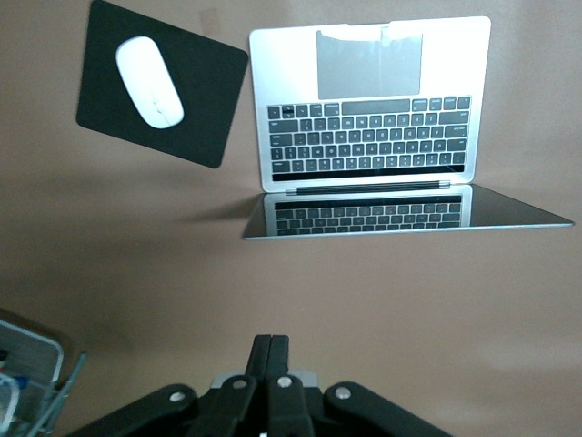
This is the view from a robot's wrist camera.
Input: Check whether the width of the laptop at (368, 108) is under 0.39 m.
Output: Yes
